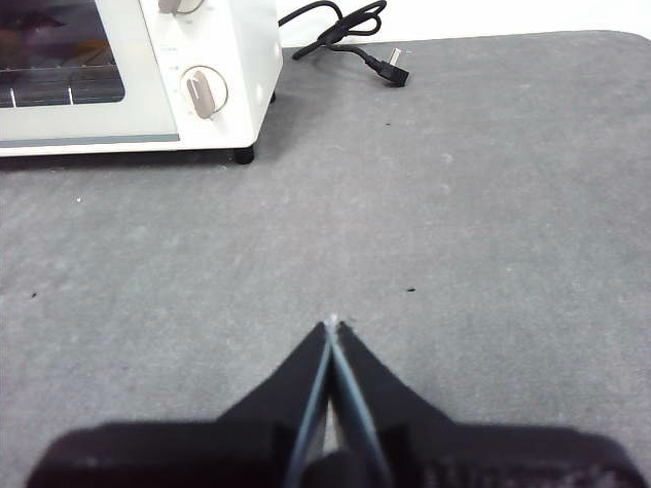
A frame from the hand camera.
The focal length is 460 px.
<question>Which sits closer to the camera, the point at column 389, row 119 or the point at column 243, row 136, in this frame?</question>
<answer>point at column 243, row 136</answer>
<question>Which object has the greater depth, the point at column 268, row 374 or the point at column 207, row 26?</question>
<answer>point at column 207, row 26</answer>
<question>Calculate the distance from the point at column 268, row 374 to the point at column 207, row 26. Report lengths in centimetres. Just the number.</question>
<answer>25.1</answer>
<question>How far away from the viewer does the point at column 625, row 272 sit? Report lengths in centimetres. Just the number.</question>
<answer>29.3</answer>
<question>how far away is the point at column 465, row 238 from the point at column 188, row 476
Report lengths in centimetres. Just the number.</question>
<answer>30.1</answer>
